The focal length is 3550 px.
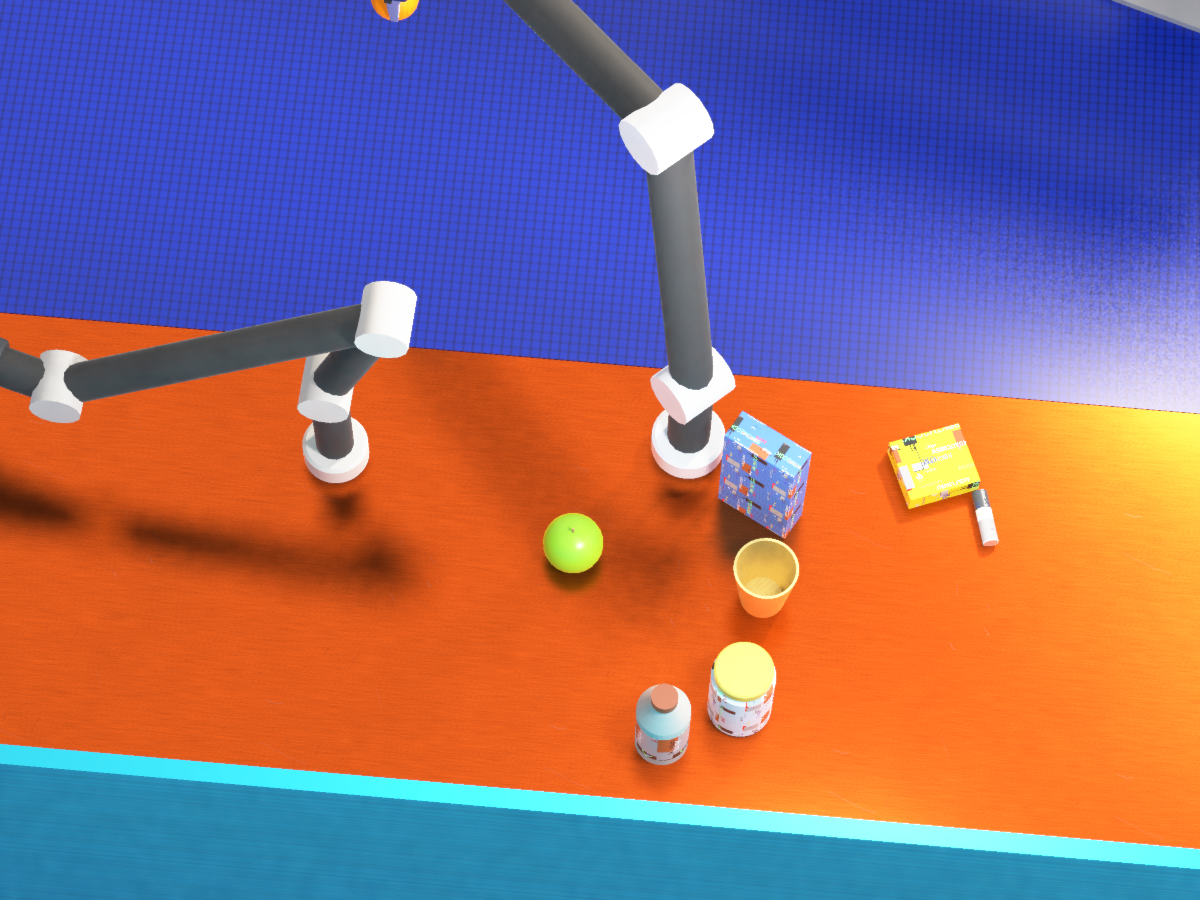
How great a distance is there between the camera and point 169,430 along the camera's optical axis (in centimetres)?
415.6

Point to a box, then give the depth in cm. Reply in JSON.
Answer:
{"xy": [933, 466], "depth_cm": 411.7}

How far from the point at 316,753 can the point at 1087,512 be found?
934 millimetres

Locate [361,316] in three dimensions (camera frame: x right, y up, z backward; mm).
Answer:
(-254, 142, -3787)

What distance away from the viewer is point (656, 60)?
5132 millimetres

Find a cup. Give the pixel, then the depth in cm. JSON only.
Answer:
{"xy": [765, 576], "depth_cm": 408.0}

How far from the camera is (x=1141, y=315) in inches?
195.69

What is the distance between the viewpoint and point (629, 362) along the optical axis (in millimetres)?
4932

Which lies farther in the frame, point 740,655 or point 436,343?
point 436,343

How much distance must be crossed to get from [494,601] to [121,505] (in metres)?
0.45

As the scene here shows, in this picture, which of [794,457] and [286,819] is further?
[794,457]

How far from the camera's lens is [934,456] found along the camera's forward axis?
412.3cm

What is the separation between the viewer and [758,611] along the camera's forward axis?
404.1 centimetres

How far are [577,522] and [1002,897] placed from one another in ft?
2.43

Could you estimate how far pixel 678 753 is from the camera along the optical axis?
3974 millimetres

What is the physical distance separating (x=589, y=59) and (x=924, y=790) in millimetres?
942

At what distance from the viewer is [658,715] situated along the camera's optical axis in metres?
3.89

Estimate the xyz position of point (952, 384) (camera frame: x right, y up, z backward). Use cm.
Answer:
(48.9, 9.1, -492.3)

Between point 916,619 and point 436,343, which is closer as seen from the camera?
point 916,619
